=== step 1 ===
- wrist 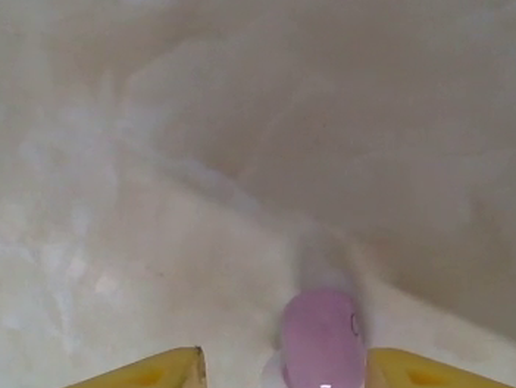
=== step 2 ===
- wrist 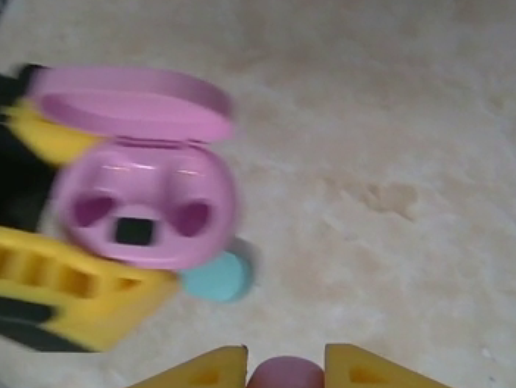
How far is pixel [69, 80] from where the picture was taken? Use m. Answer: 0.158
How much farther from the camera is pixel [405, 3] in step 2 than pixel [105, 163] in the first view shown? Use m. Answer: 0.348
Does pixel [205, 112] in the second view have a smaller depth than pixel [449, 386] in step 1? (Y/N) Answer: N
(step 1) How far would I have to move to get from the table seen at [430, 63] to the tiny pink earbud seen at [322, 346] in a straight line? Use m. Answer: 0.054
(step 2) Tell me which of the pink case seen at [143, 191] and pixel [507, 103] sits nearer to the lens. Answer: pink case seen at [143, 191]
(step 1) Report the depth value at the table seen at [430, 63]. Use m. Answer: 0.100
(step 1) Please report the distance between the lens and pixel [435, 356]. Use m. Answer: 0.109
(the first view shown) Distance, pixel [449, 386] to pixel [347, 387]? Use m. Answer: 0.033
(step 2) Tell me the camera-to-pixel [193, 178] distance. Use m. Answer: 0.178
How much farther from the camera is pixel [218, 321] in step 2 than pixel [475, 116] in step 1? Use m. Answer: 0.382
